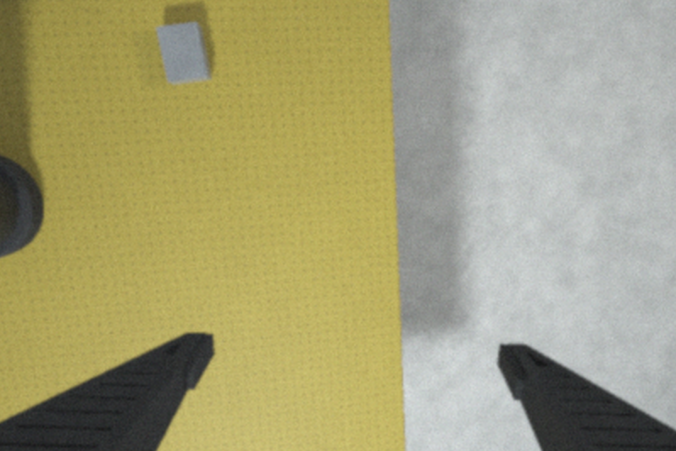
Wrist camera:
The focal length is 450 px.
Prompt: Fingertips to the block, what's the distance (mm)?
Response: roughly 334 mm

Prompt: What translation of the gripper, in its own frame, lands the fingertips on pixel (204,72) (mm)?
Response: left by 130 mm, up by 77 mm, forward by 287 mm

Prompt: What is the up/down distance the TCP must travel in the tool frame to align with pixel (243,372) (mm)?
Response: down by 196 mm

